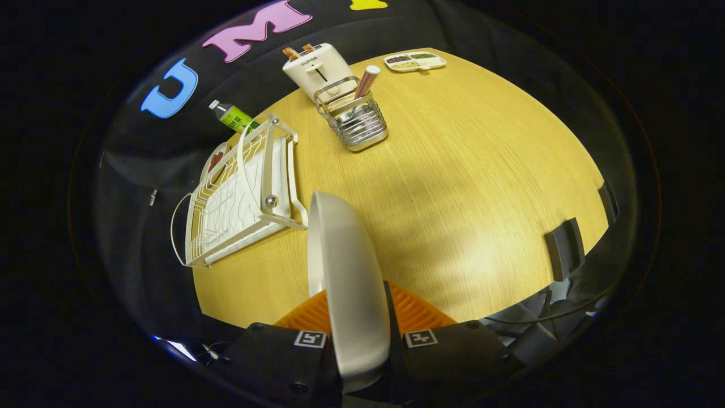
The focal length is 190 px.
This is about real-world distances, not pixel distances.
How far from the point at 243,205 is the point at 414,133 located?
1.186 feet

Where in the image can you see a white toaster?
(316, 68)

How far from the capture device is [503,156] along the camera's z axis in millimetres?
188

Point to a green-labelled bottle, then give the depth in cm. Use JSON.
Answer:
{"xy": [233, 117], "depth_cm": 33.0}

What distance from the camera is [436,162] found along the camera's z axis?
222mm

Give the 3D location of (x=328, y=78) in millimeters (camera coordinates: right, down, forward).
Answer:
(-81, -316, 282)

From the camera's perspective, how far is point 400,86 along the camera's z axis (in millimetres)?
299

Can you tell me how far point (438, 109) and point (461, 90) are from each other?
9.2 cm

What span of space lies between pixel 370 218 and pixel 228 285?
37.9cm

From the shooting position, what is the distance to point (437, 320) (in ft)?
0.255

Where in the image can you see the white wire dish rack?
(238, 196)

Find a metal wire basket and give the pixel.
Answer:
(353, 119)

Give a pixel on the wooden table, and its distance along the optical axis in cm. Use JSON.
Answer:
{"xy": [470, 187], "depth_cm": 19.6}

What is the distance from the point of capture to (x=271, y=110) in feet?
1.604

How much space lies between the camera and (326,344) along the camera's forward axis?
59mm

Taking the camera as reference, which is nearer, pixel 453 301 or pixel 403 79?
pixel 453 301

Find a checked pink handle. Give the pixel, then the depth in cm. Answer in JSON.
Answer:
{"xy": [367, 81], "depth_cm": 13.2}

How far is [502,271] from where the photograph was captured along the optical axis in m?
0.153

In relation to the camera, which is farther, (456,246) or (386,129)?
(386,129)

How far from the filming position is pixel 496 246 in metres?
0.165

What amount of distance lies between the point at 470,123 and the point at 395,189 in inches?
6.82

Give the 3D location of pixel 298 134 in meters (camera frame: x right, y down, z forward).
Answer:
(-0.152, -0.195, 0.356)

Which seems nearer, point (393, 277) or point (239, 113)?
point (393, 277)
